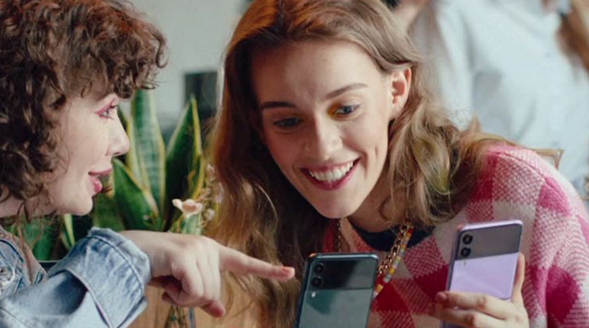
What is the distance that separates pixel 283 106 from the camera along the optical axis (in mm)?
1640

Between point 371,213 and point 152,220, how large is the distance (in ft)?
2.03

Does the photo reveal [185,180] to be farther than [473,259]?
Yes

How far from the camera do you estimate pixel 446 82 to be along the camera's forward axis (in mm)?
4077

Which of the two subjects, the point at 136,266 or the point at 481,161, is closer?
the point at 136,266

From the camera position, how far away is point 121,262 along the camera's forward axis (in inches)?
48.8

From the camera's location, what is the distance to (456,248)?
129 centimetres

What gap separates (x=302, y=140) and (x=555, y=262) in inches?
13.6

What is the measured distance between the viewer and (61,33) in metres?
1.32

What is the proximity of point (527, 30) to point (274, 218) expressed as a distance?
279cm

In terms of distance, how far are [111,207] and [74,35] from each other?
95cm

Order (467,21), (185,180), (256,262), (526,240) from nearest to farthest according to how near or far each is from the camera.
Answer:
(256,262) < (526,240) < (185,180) < (467,21)

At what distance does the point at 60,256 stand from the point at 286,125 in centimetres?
74

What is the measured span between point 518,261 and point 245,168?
552 mm

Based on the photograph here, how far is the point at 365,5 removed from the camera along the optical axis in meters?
1.69

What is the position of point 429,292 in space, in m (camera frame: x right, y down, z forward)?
(0.18, 0.17, 1.68)

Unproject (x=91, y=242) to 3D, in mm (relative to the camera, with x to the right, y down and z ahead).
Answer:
(-196, 76, 1246)

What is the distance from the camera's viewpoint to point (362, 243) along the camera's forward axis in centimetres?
176

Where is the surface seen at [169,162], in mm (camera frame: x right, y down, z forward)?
(-227, -2, 2350)

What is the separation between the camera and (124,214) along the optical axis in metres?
2.25

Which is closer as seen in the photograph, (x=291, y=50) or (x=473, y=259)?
(x=473, y=259)

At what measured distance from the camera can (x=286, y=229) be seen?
1.82 metres

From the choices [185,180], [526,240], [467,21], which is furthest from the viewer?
[467,21]
